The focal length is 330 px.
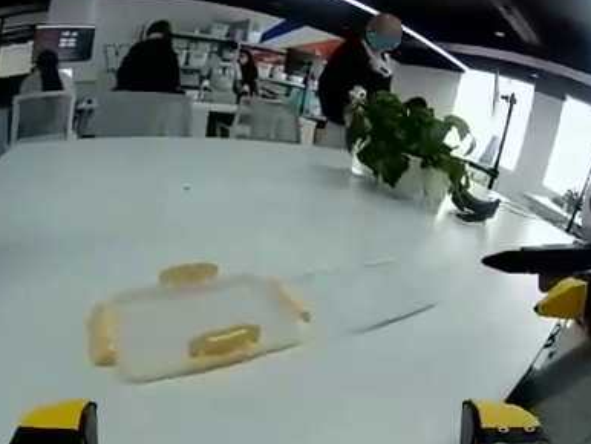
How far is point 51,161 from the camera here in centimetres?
66.2

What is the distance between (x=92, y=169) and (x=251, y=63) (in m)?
4.580

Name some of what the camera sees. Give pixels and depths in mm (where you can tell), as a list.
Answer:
- clear plastic food container [196,328]
- potted plant [408,144]: 793 mm
- white table [273,213]: 568 mm

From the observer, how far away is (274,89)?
16.667 ft

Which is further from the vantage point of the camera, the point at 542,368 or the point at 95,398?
the point at 542,368

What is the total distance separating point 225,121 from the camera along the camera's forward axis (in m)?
3.378

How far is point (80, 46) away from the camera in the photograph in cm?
238.3

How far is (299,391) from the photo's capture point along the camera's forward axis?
0.228 metres

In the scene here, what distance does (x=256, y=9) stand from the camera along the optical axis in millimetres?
5184

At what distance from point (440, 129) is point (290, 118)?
2.313 m

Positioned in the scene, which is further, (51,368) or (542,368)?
(542,368)

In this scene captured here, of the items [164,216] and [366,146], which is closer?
[164,216]

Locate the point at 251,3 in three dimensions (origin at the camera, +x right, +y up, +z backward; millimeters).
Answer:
(-792, 4087, -5009)

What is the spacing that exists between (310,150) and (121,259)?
41.30 inches

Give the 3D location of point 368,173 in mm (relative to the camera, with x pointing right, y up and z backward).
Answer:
(235, 159, -1033)

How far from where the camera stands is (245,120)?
2.918 meters

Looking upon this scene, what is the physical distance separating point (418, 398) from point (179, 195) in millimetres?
506

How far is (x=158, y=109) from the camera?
55.41 inches
